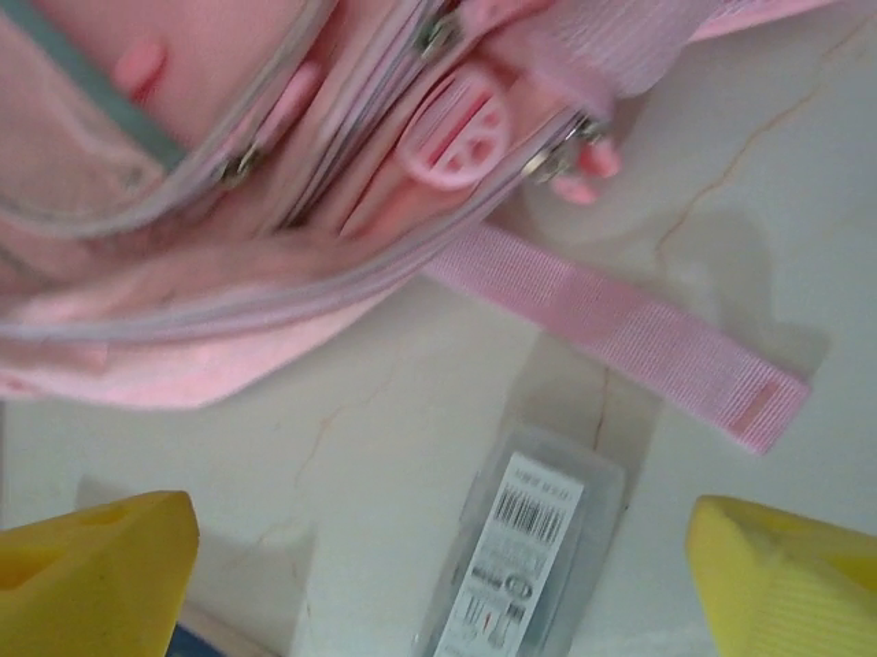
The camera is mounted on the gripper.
### Would moving right or moving left take the gripper away from the teal trim strip at (119, 110)?
Right

### What's the sideways direction that gets the gripper clear of the bag at (233, 171)?
Right

### Would the fingertips undershoot the teal trim strip at (119, 110) if the gripper advanced 0.052 meters? Write 1 for yes and 0 for no.
1

